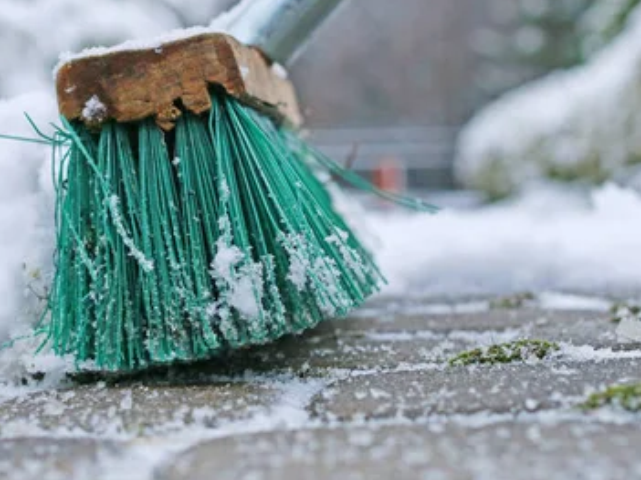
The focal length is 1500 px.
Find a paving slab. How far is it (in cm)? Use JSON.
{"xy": [455, 466], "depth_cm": 58.8}
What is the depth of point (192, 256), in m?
0.776
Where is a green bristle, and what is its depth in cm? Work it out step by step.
Location: (194, 241)
Edge pixels: (55, 267), (344, 223)
Size in pixels = sqrt((344 - 55)**2 + (267 - 223)**2) = 292 px
Real size ~ 15.3 cm
Distance from the camera = focal length * real size / size in pixels = 1500 * 15.3 / 292 = 78.6 cm
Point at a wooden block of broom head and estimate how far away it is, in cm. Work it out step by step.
Location: (172, 83)
Edge pixels: (57, 88), (285, 77)
Size in pixels = sqrt((285 - 57)**2 + (88 - 77)**2) = 228 px
Real size ~ 12.0 cm
Distance from the camera = focal length * real size / size in pixels = 1500 * 12.0 / 228 = 78.9 cm
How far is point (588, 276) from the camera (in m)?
1.150
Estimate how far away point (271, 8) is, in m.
0.914
